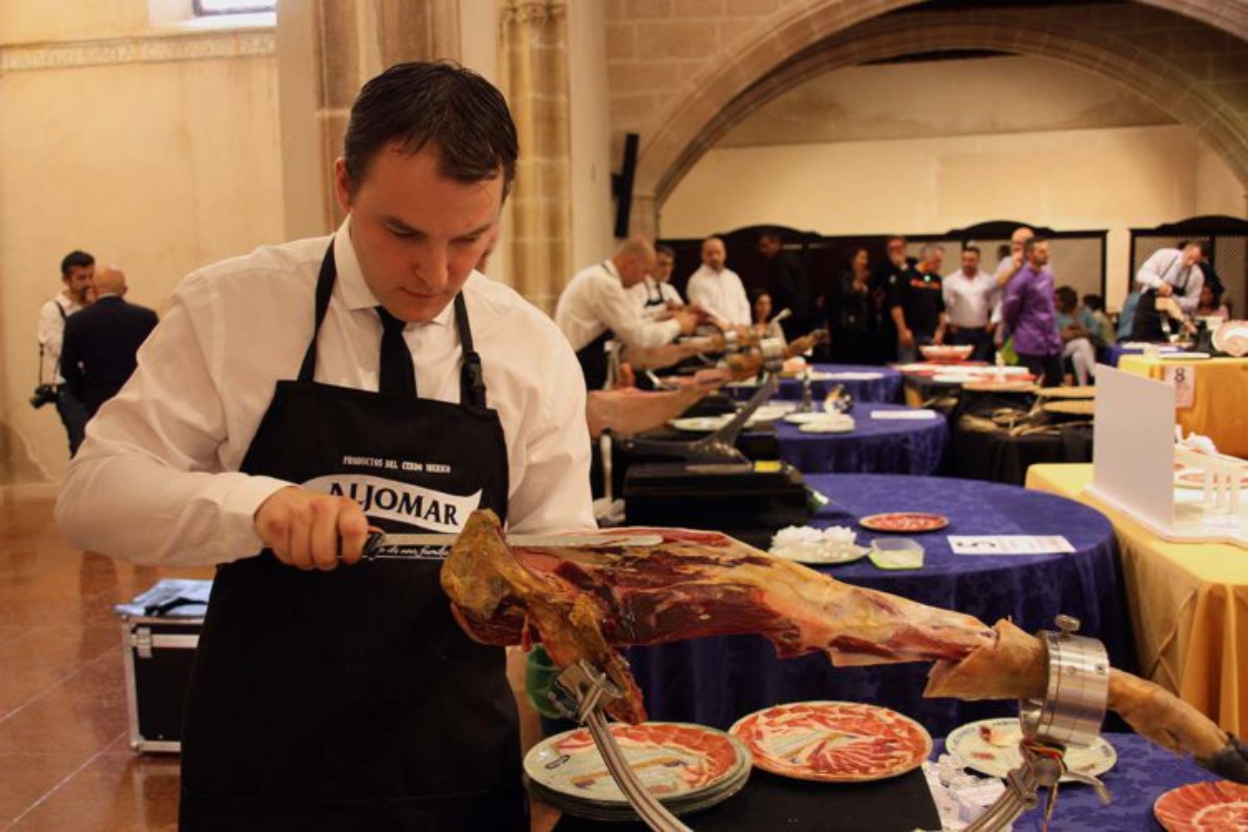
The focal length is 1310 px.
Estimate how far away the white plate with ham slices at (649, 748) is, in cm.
172.9
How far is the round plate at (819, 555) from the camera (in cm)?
309.5
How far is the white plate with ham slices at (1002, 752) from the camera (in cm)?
190.8
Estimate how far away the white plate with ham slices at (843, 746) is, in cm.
183.7
